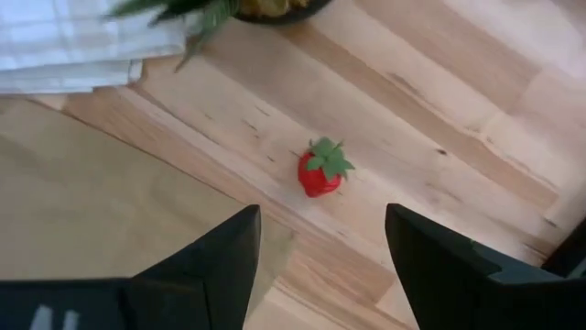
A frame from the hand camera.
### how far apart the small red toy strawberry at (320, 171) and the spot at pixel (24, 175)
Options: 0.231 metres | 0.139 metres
0.231 metres

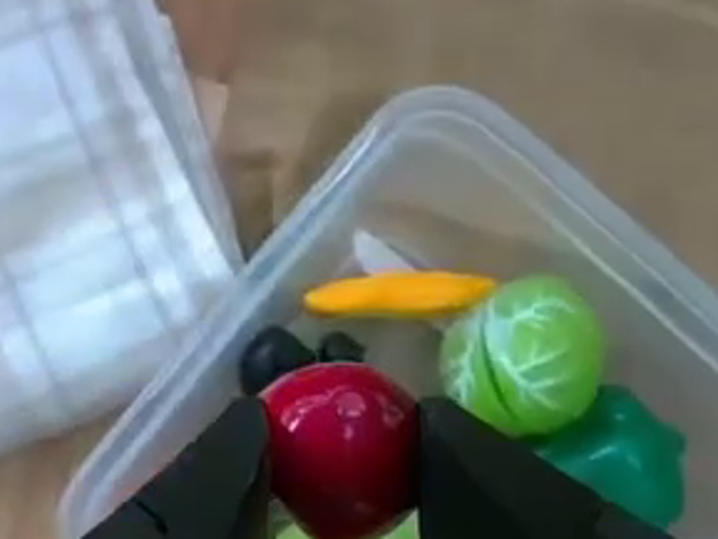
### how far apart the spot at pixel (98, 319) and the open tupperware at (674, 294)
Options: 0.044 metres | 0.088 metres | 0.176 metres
0.176 metres

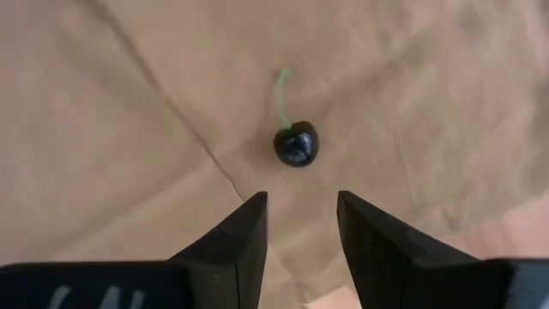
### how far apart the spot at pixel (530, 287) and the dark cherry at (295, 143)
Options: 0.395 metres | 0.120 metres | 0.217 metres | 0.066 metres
0.120 metres

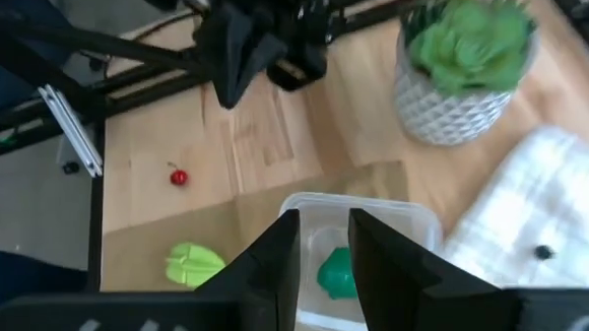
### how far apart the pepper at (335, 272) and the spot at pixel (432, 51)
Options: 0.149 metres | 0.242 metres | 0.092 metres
0.242 metres

